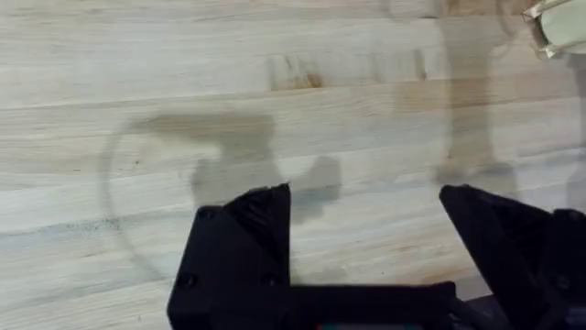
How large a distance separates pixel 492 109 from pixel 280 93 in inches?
13.55

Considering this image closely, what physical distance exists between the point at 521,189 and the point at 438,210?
0.16m

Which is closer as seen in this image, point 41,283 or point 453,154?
point 41,283

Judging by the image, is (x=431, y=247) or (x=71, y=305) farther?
(x=431, y=247)

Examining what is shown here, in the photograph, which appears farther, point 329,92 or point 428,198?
point 428,198

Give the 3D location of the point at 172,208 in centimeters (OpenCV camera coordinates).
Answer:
(-15.0, 5.1, 42.6)

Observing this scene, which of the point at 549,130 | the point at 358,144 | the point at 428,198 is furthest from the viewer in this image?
the point at 549,130

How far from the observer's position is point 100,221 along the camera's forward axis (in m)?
0.41

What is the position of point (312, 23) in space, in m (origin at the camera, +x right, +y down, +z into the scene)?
(0.030, -0.195, 0.450)

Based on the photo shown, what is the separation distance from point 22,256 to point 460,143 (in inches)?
23.98

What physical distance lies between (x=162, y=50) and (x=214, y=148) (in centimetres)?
13.4

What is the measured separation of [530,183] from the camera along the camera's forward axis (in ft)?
1.83

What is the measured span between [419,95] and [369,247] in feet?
0.78

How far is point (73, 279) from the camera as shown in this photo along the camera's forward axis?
0.40m

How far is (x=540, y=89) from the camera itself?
1.805 feet

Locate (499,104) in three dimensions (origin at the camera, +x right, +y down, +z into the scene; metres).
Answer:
(0.334, -0.101, 0.533)

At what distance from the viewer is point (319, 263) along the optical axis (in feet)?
1.57

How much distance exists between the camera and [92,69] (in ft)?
1.29

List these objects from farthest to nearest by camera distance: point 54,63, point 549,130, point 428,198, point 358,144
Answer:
point 549,130, point 428,198, point 358,144, point 54,63

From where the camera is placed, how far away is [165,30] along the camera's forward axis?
1.343 ft

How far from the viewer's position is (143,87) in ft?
1.34

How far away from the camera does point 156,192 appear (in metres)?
0.42

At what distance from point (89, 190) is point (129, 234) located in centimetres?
7.1
